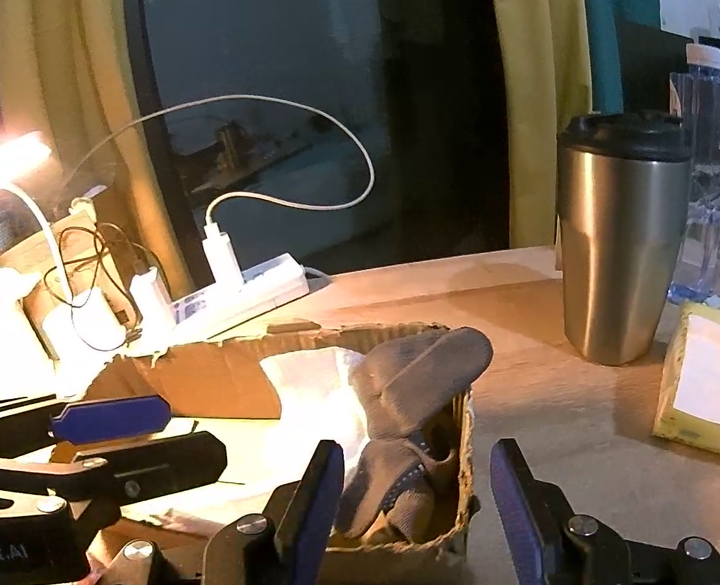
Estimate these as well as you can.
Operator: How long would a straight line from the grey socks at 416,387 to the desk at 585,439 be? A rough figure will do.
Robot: 117 mm
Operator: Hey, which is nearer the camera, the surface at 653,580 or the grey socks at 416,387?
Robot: the surface at 653,580
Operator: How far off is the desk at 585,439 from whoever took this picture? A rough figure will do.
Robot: 196 mm
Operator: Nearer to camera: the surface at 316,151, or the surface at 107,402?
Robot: the surface at 107,402
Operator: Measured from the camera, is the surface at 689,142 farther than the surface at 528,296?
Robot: no
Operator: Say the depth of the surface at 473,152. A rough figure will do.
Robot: 854 mm
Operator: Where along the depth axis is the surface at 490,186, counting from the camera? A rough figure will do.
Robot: 896 mm
